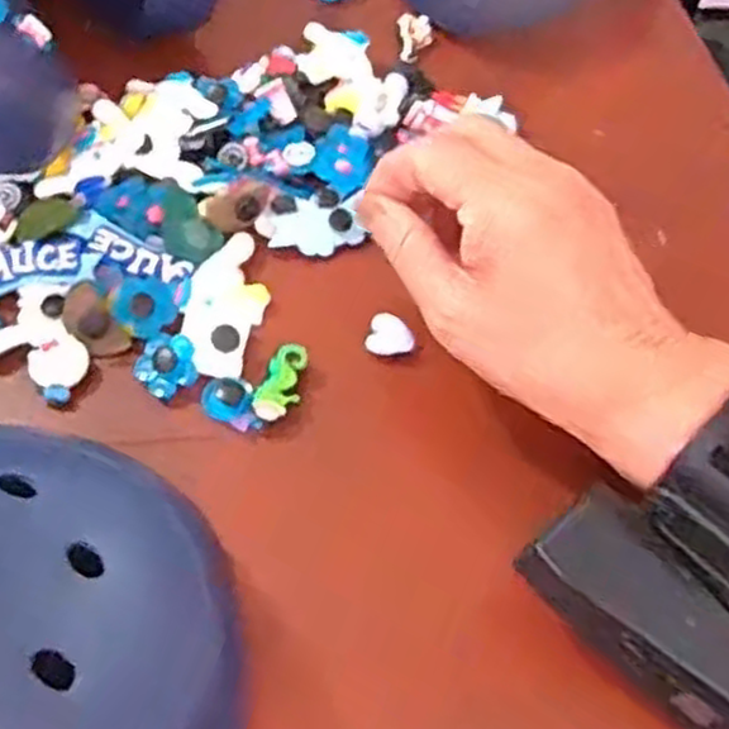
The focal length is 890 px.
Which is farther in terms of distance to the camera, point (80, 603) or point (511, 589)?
point (511, 589)

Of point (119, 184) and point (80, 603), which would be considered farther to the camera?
point (119, 184)

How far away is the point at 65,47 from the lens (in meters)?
0.416

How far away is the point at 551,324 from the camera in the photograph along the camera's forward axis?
29.4 centimetres

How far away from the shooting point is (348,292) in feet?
1.218

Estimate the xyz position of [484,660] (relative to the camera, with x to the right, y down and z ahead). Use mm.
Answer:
(33, 87, 297)

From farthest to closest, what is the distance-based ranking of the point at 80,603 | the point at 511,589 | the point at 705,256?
the point at 705,256, the point at 511,589, the point at 80,603

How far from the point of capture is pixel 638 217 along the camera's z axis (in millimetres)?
406

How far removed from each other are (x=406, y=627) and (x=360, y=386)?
88mm

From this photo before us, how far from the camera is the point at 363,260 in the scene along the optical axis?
0.381 m

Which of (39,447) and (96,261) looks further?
(96,261)

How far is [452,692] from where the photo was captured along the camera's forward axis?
29.2 cm

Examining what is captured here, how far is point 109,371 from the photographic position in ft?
1.131

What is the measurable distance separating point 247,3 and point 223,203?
175mm

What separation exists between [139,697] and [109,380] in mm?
140

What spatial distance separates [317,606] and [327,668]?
0.060 feet

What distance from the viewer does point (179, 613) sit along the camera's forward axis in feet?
0.810

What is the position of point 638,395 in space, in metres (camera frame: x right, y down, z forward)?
(0.079, 0.007, 0.290)

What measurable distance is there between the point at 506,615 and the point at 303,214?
178 mm

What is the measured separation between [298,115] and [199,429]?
160 millimetres

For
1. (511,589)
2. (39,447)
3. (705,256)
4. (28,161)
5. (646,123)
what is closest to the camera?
(39,447)

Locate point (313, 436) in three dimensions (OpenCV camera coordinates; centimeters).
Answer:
(-2.1, 2.5, 33.5)

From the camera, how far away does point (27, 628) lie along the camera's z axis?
23.2 cm
